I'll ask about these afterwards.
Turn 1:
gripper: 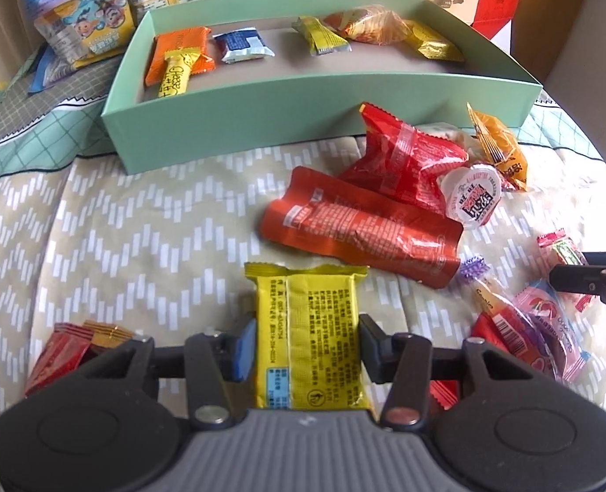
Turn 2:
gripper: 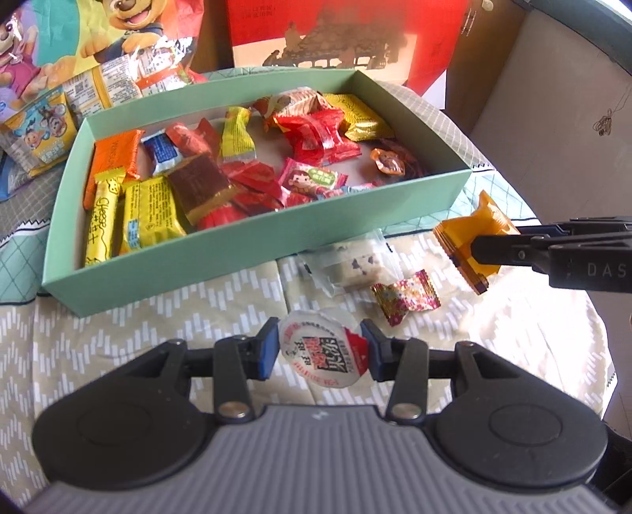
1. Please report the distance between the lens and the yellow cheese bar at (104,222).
Depth: 20.3 cm.
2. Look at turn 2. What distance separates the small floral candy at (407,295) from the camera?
It's about 21.0 cm away.
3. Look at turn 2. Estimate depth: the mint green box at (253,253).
It's 21.7 cm away.
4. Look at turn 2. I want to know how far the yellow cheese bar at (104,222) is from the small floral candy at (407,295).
That's roughly 25.7 cm.
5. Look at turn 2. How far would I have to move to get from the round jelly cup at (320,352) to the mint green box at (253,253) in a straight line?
Close to 11.1 cm.
